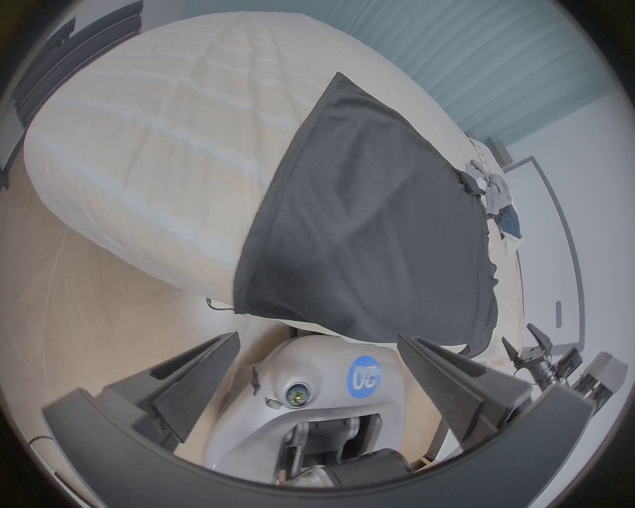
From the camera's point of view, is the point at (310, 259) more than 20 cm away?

No.

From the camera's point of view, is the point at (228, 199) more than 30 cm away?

No.

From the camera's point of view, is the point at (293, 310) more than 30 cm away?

No.

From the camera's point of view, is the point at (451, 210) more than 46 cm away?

No.

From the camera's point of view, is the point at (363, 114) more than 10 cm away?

Yes.

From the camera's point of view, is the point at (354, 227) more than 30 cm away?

No.

